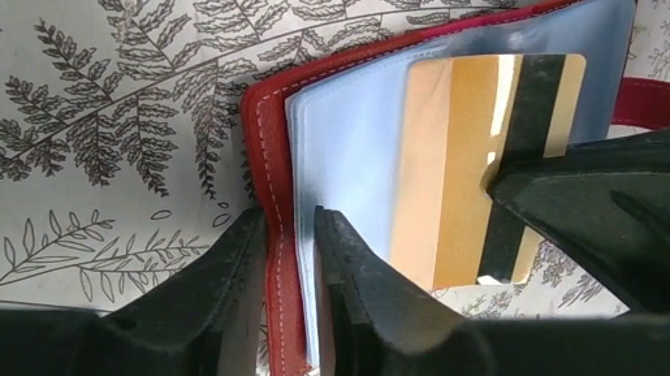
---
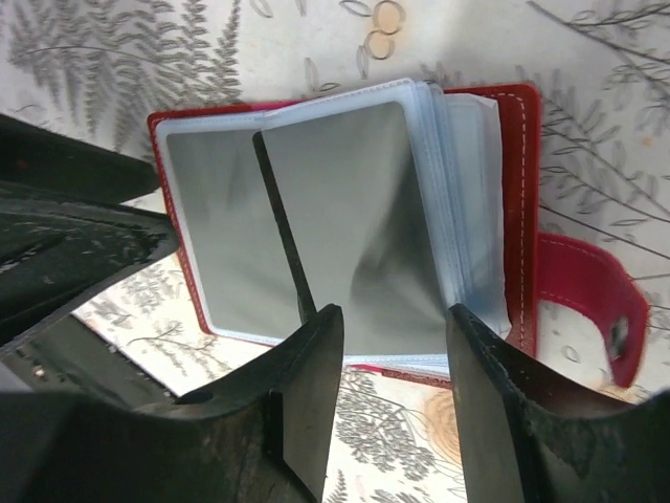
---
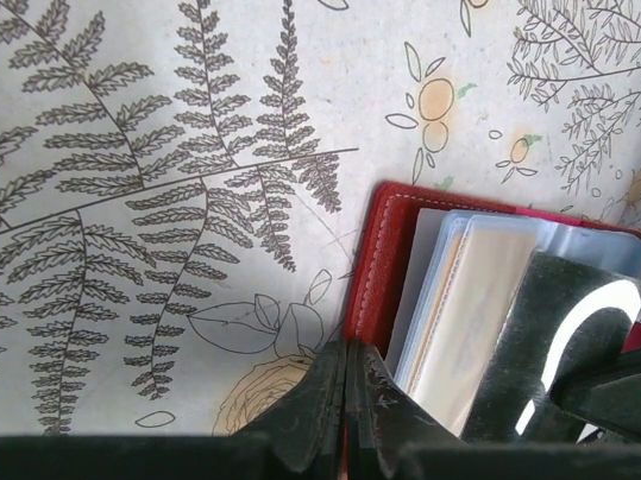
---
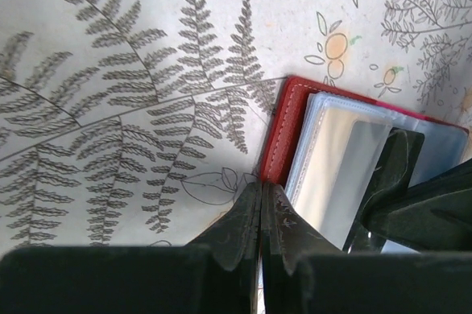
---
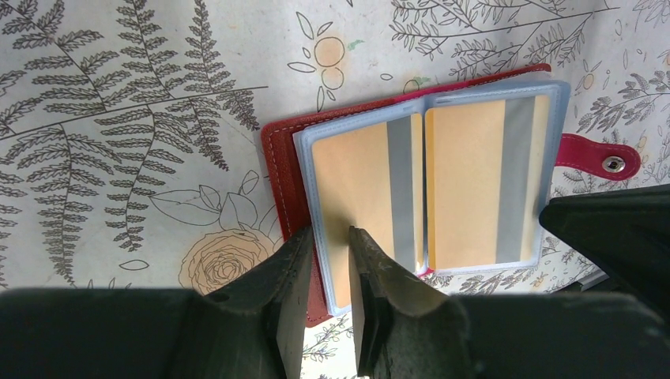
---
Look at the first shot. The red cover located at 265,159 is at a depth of 0.14 m.
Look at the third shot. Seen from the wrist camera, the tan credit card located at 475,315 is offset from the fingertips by 0.04 m to the right.
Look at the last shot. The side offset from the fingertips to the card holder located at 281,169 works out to 0.02 m to the left.
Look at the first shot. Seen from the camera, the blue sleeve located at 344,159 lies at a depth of 0.15 m.
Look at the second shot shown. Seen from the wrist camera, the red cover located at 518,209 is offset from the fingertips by 0.04 m to the right.
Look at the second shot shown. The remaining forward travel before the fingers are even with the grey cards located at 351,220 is 0.02 m.
